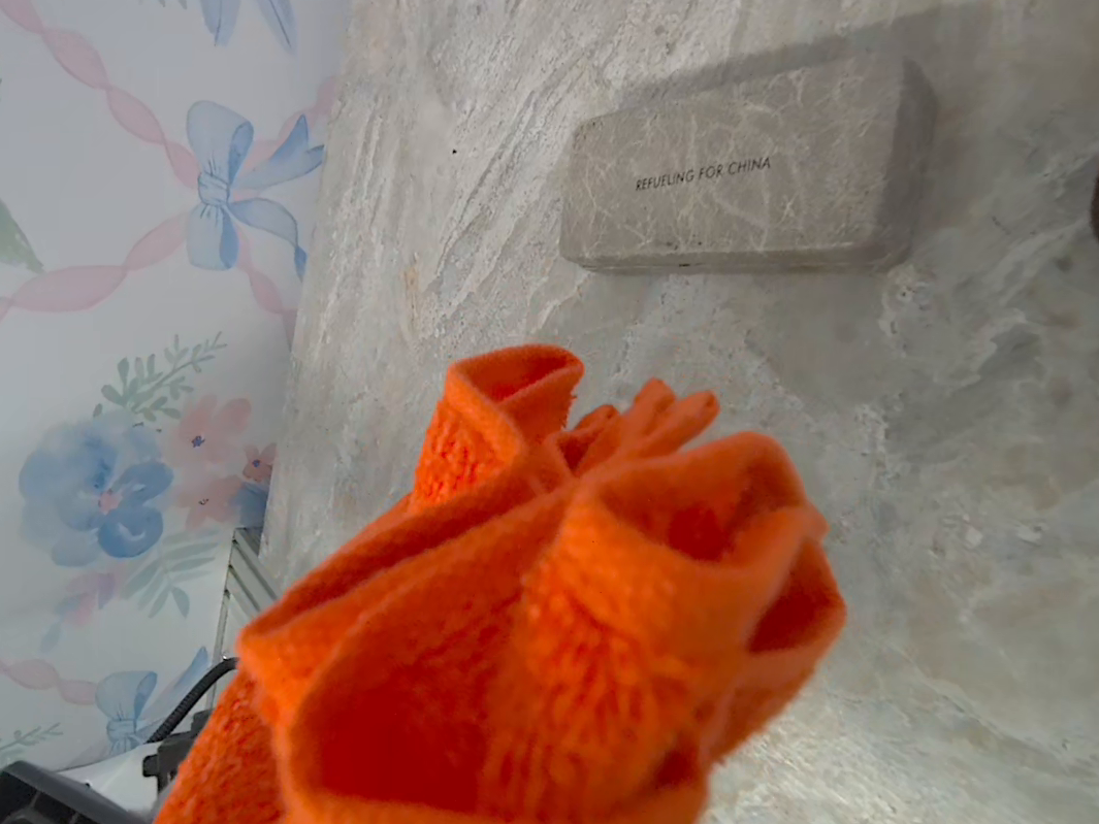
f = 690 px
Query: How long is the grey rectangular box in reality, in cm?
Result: 16.0
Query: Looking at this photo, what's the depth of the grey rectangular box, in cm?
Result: 27.1
